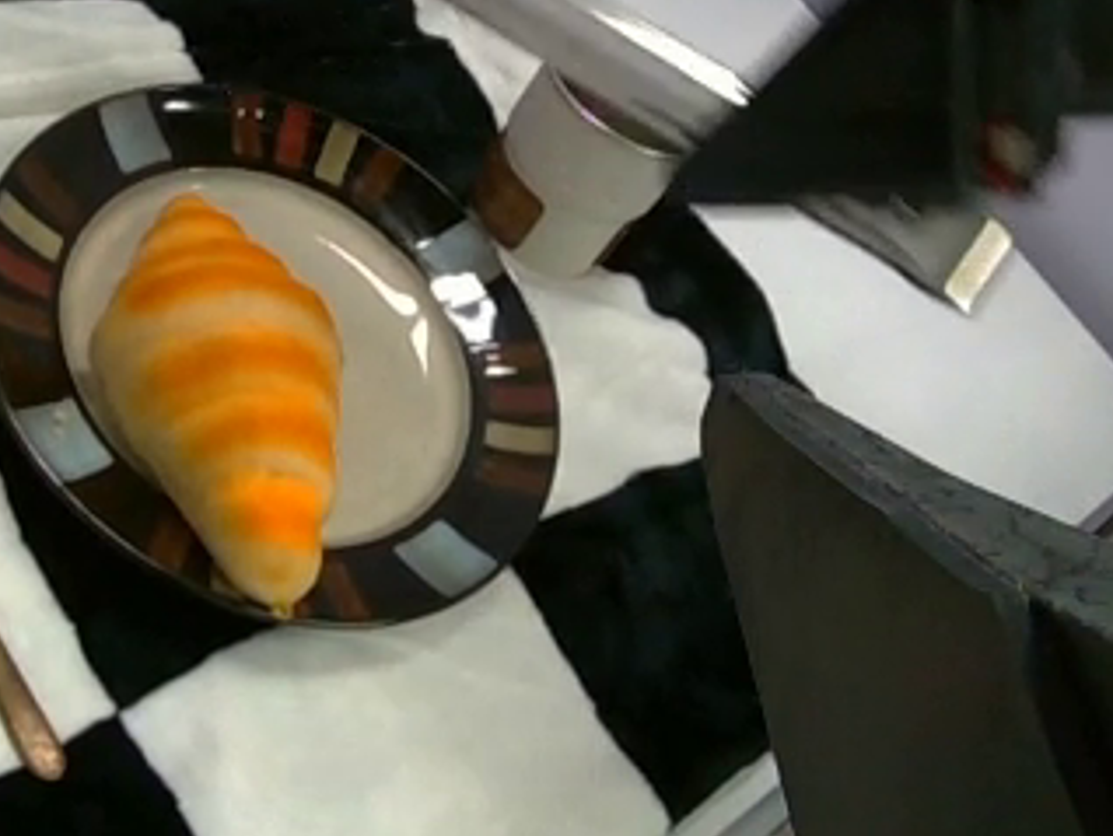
<question>Seen from the camera, does reaching the orange-golden croissant at (x=222, y=376) from its right put the hand between the small cup at (x=582, y=159) and the orange-golden croissant at (x=222, y=376)? Format: JSON</question>
<answer>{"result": "yes"}</answer>
<question>Would tapping the orange-golden croissant at (x=222, y=376) from the right move it closer to the middle of the image? Format: JSON</question>
<answer>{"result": "no"}</answer>
